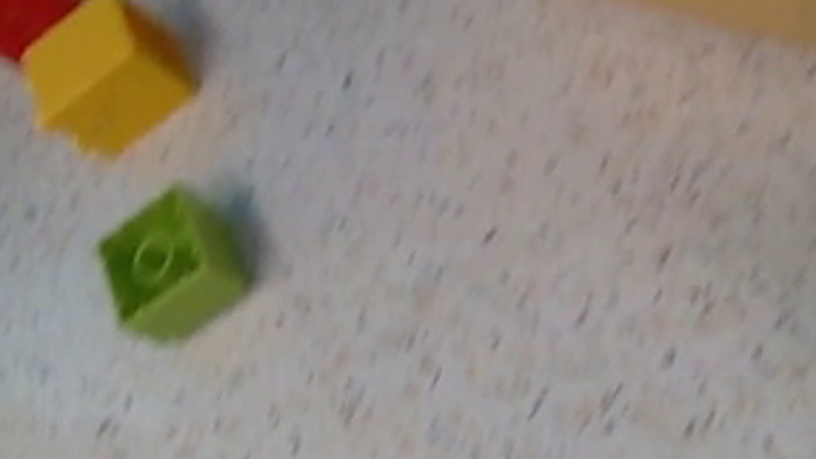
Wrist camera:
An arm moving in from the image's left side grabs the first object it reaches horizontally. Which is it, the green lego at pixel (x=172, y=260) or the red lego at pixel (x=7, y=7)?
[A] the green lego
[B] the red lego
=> [B] the red lego
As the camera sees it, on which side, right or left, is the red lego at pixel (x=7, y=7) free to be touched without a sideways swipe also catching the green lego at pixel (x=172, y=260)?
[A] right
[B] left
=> [B] left
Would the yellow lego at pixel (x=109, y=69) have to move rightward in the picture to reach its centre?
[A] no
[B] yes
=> [B] yes
